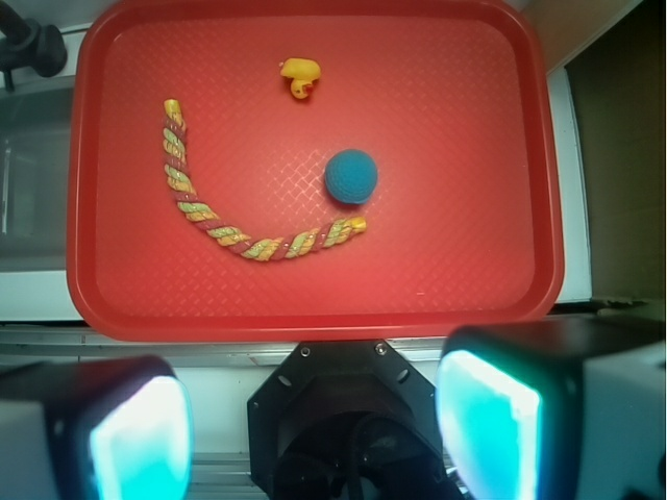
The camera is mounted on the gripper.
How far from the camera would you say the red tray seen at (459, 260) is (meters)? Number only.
0.283
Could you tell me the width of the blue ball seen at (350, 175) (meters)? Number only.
0.040
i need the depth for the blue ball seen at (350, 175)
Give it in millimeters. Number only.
255
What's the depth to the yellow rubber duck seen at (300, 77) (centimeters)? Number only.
27.0
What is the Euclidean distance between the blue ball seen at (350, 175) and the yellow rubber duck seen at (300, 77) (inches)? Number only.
3.6
